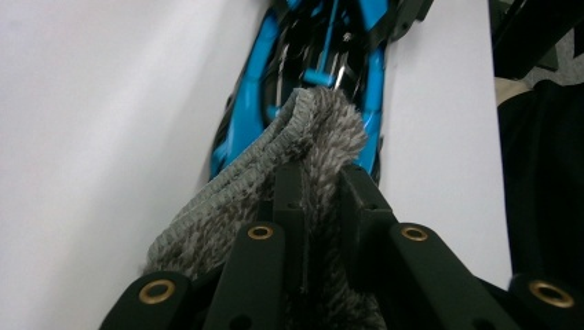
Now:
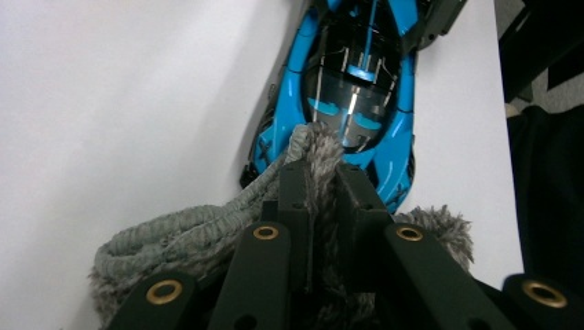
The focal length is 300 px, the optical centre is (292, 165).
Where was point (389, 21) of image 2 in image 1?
[356, 14]
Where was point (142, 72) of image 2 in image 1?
[108, 90]
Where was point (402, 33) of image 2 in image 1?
[370, 27]
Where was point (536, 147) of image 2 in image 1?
[544, 128]
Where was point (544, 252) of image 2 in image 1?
[550, 241]
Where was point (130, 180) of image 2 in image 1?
[97, 201]
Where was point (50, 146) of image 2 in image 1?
[19, 173]
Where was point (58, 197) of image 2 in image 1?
[28, 223]
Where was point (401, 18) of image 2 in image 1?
[370, 9]
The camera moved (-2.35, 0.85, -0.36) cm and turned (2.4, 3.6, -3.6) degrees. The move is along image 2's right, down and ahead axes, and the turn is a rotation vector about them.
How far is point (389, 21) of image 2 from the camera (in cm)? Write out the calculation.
Same point in image 1: (356, 14)
Lens distortion: small
Corrected for the turn = (356, 14) rotated by (-2.4, -3.6, 3.6) degrees = (344, 35)
Parallax in x = 344 - 389 = -45 px
Pixels from centre = 344 - 292 = 52 px
Depth = (focal length * move right - pixels from centre * move ahead) / parallax = (300 * (-2.35) - 52 * (-0.36)) / (-45) = (-705 - (-18.72)) / (-45) = -686.28 / (-45) = 15.3 cm
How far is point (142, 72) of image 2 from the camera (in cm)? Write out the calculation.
Same point in image 1: (108, 90)
Lens distortion: small
Corrected for the turn = (108, 90) rotated by (-2.4, -3.6, 3.6) degrees = (88, 88)
Parallax in x = 88 - 142 = -54 px
Pixels from centre = 88 - 292 = -204 px
Depth = (focal length * move right - pixels from centre * move ahead) / parallax = (300 * (-2.35) - (-204) * (-0.36)) / (-54) = (-705 - 73.44) / (-54) = -778.44 / (-54) = 14.4 cm
